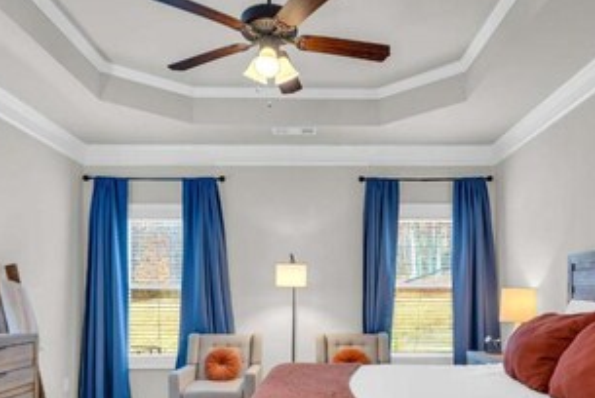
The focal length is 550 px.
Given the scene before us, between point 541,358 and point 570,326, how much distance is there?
0.19 metres

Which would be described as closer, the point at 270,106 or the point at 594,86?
the point at 594,86

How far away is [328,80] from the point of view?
457cm

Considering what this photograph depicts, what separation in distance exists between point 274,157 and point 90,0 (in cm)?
229

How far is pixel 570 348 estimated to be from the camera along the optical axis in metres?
2.17

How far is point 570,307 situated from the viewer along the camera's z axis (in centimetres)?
306

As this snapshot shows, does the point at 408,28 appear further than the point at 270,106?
No

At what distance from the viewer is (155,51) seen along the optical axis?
13.3ft

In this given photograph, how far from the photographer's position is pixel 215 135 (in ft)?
16.6

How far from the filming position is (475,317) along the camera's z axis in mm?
4956

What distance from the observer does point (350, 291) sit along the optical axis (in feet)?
17.0

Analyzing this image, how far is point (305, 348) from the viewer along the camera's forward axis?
514 centimetres

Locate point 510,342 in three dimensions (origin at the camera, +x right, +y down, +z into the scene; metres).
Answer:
(1.11, 0.75, 2.72)

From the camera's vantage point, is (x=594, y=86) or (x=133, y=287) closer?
(x=594, y=86)

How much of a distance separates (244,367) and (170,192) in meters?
1.84

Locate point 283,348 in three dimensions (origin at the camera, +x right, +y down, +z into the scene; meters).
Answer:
(-0.13, 1.46, 5.13)

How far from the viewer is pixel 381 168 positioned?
5.35 meters

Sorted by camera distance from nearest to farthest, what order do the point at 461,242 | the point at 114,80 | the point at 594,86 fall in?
the point at 594,86 < the point at 114,80 < the point at 461,242

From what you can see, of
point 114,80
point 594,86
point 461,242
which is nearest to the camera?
point 594,86

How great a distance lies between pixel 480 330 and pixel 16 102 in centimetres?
428

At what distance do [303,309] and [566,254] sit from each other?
96.4 inches

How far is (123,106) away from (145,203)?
4.13ft

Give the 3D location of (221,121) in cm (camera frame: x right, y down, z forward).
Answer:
(-63, -61, 477)
